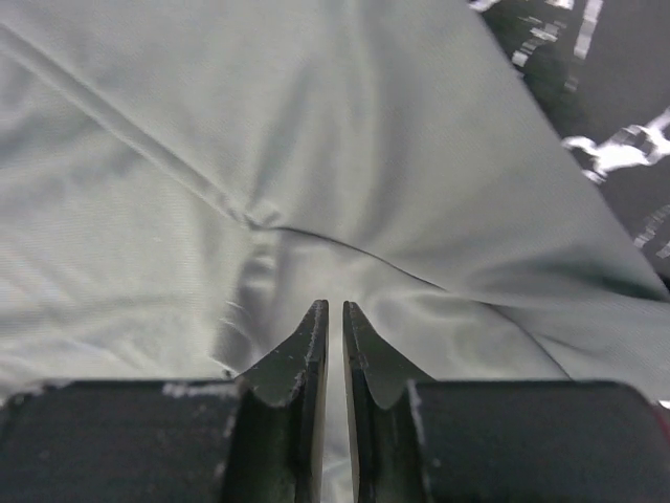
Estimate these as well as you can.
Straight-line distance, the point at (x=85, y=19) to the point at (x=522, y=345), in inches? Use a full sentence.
The actual distance between the point at (x=85, y=19) and the point at (x=522, y=345) is close to 9.0 inches.
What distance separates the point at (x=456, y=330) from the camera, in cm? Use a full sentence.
The z-distance from the camera to the point at (x=456, y=330) is 19.7 centimeters.
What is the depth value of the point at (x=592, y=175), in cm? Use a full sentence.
The point at (x=592, y=175) lies at roughly 16.0 centimeters from the camera.
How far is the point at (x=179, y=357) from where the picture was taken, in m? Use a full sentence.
From where the picture was taken, the point at (x=179, y=357) is about 0.221 meters away.
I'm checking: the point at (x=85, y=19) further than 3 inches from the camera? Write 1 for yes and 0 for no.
1
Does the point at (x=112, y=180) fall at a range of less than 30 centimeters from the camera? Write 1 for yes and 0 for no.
1
